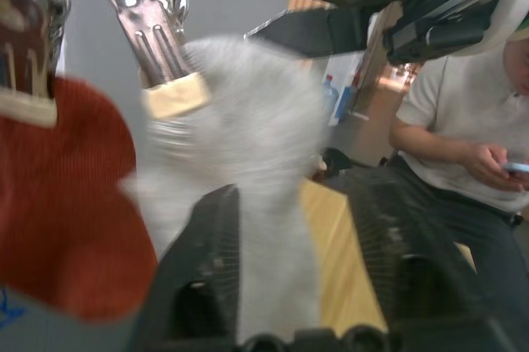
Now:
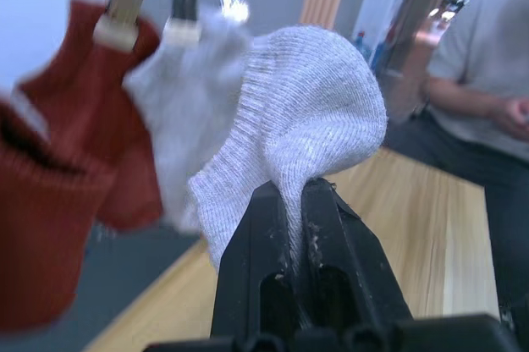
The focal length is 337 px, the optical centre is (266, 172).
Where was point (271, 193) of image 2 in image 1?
on the gripper
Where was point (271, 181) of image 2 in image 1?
moved
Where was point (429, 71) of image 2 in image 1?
[398, 117]
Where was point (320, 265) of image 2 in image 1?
on the gripper
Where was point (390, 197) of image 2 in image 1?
hidden
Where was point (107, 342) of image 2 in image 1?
out of view
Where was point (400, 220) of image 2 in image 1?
hidden
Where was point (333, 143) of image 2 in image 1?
moved
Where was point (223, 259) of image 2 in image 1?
on the gripper
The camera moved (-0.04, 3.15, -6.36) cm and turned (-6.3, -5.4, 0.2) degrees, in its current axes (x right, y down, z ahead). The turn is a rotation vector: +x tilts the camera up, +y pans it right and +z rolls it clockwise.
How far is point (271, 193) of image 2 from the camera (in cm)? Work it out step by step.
Match in image 1: it moves with the camera, so can't triangulate
Depth by eye ≈ 8.4 cm
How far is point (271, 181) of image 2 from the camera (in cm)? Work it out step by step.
Match in image 1: it moved, so can't triangulate
Depth by eye ≈ 9.4 cm
